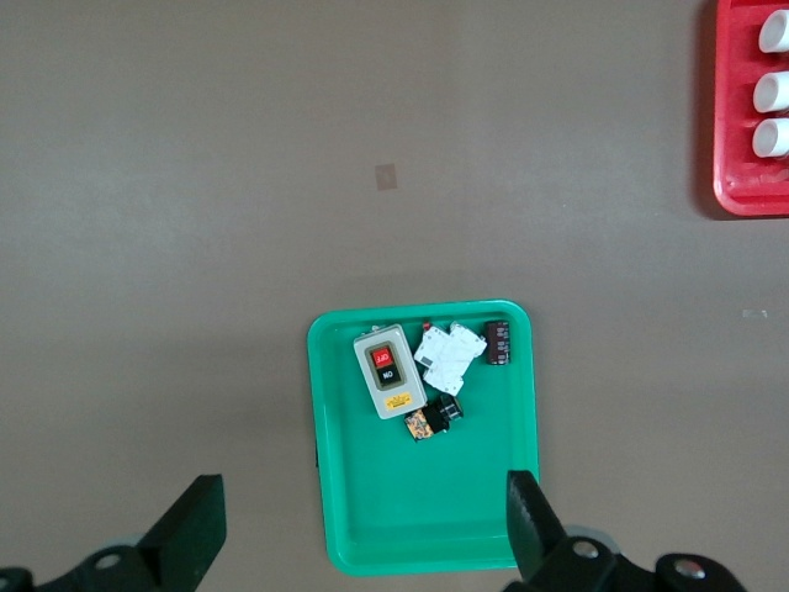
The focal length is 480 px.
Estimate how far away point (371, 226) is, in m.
0.577
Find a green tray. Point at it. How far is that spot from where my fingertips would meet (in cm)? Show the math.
Where the fingertips would meet: pixel (368, 482), depth ≈ 16.4 cm
Green tray: pixel (412, 506), depth ≈ 60.6 cm
Forward = object depth - fingertip depth = 60.6 - 16.4 = 44.2 cm
Right of the fingertips ≈ 2.8 cm
Down from the fingertips ≈ 19.8 cm
Distance = √(forward² + right² + down²) = √(44.2² + 2.8² + 19.8²) = 48.5 cm
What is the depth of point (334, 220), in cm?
57.8
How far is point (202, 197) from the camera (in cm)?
58.1
